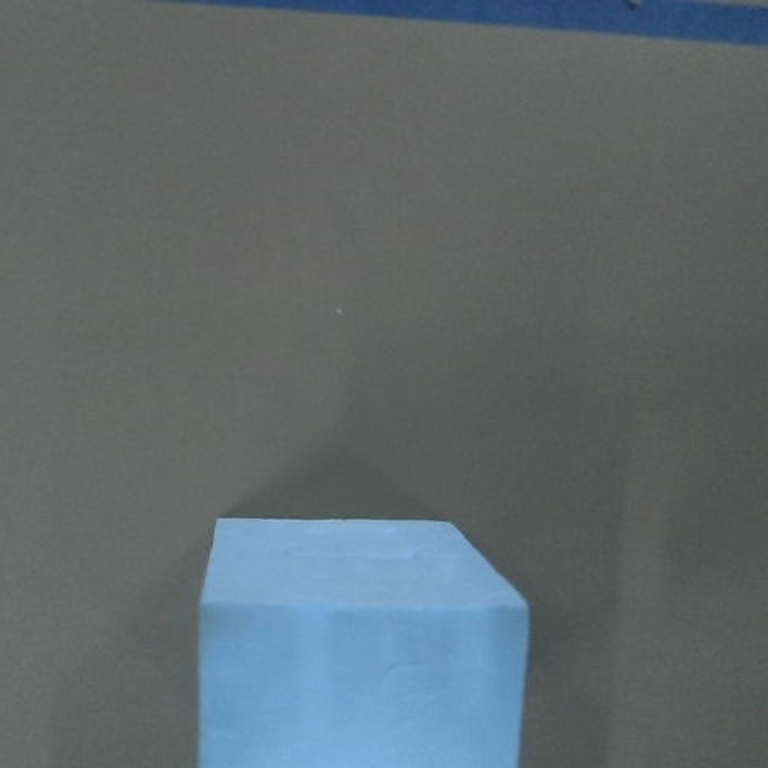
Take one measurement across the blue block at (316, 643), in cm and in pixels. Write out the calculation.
Actual span ≈ 6.2 cm
Endpoints: (200, 643), (527, 643)
Apparent span = 527 - 200 = 327 px
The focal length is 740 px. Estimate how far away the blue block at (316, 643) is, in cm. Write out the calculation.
Distance from the camera = focal length * actual span / apparent span = 740 * 6.2 / 327 = 14.0 cm
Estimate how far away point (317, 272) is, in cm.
19.4
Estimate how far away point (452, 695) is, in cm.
14.0
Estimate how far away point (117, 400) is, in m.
0.196
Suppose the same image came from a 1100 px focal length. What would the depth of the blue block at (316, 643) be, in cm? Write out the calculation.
Distance from the camera = focal length * actual span / apparent span = 1100 * 6.2 / 327 = 20.9 cm
